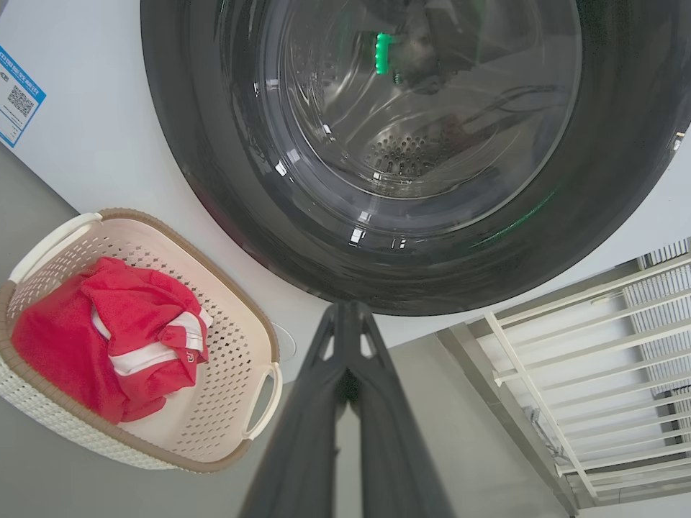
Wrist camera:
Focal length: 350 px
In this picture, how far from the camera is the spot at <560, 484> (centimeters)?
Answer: 193
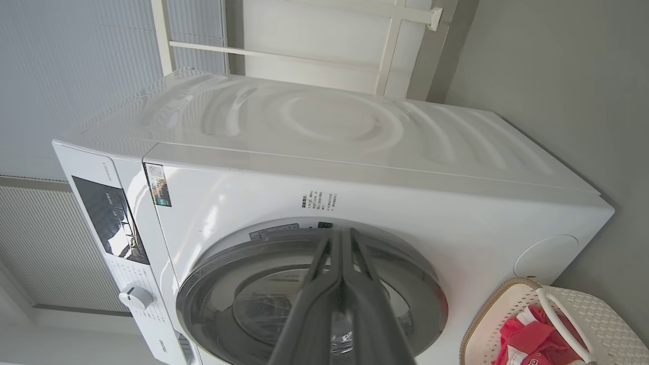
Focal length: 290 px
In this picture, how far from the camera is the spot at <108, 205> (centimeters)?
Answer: 41
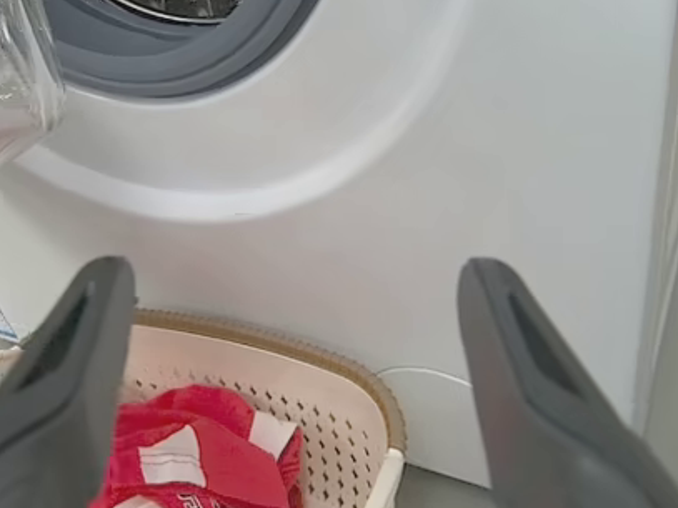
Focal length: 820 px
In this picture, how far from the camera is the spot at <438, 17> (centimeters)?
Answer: 36
